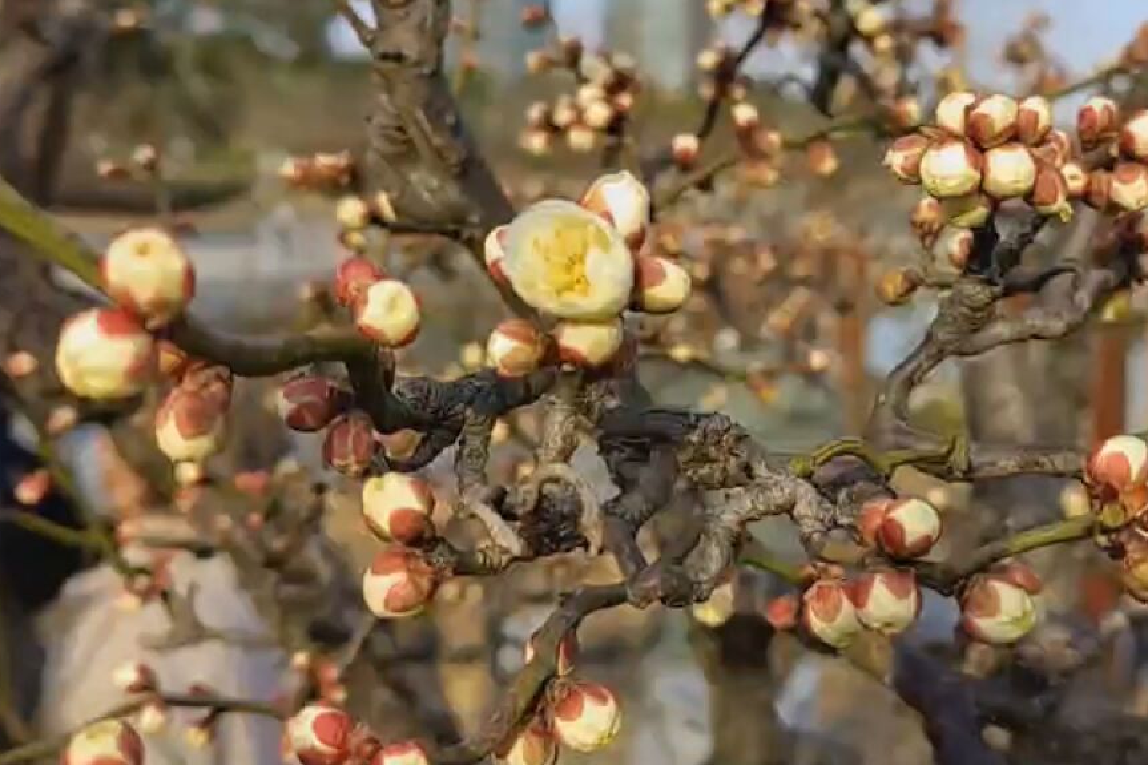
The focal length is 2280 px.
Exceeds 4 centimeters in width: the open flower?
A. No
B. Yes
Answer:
A.
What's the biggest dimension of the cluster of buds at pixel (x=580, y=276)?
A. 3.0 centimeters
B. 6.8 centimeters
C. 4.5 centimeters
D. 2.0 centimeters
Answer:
A.
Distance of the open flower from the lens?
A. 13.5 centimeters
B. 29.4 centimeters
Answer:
B.
